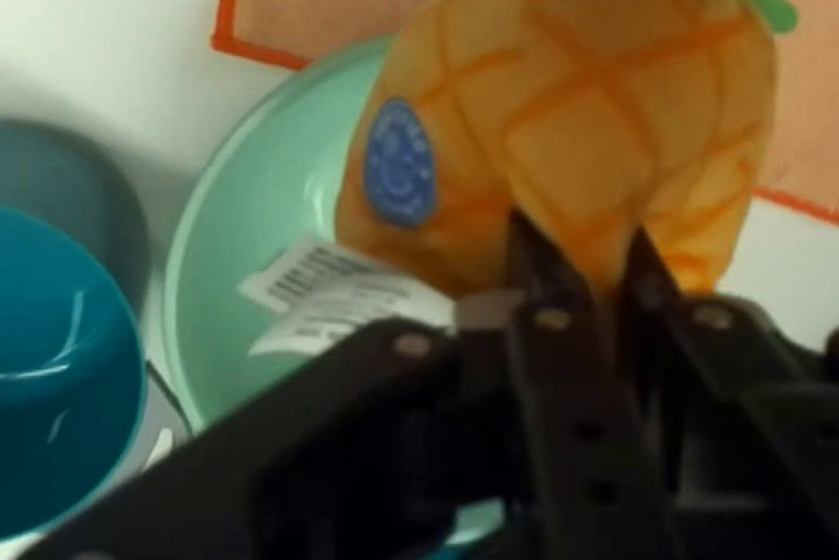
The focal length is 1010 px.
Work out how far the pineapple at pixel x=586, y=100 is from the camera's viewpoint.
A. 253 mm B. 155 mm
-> B
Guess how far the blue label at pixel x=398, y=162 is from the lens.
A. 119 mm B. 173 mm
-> B
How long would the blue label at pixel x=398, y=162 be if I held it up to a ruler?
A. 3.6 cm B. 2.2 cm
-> B
